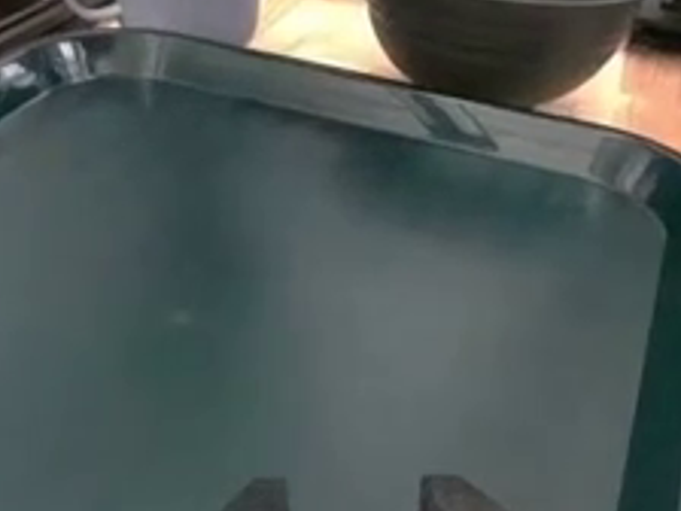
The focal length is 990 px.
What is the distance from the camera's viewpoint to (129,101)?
51.1 centimetres

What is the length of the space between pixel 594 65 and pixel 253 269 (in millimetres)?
257

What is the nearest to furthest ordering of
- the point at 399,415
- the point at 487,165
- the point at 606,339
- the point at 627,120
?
the point at 399,415
the point at 606,339
the point at 487,165
the point at 627,120

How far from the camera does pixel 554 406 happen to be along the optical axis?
331mm

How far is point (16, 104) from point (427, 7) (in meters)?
0.214

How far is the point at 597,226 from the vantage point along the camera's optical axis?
0.449 meters

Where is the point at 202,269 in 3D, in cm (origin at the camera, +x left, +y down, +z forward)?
(5.4, 0.6, 38.0)

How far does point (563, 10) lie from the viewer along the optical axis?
1.655ft

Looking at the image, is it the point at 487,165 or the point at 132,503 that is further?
the point at 487,165

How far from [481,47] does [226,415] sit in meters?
0.286

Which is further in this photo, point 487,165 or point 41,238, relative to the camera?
point 487,165

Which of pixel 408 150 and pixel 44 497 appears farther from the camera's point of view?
pixel 408 150

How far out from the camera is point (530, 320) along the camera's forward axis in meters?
0.375

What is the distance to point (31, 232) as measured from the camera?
388 millimetres

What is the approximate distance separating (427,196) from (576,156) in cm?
8.5

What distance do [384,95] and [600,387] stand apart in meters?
0.221

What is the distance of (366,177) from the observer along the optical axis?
1.521ft

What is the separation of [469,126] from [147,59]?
17.8cm

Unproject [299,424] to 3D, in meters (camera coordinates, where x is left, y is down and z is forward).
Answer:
(0.013, 0.053, 0.307)

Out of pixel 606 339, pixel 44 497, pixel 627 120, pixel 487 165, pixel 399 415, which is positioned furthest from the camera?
pixel 627 120

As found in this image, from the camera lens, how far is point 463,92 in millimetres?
545

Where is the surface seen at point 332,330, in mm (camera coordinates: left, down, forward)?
(3, 27, 354)

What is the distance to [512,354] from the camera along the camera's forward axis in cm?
35.5
